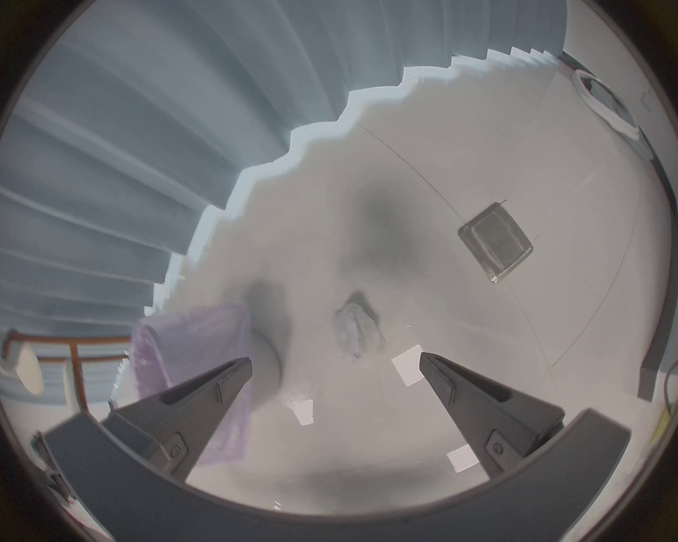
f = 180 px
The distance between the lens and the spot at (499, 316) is 24.6 cm.
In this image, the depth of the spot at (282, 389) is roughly 35.2 cm.
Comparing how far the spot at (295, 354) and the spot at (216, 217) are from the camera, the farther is the spot at (216, 217).
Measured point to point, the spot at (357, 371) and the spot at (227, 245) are 47.0 cm apart.
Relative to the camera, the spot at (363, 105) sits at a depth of 40.9 cm.
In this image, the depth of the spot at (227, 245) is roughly 47.7 cm.
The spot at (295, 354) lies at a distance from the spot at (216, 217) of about 50.4 cm.
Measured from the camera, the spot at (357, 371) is 31.2 cm away.
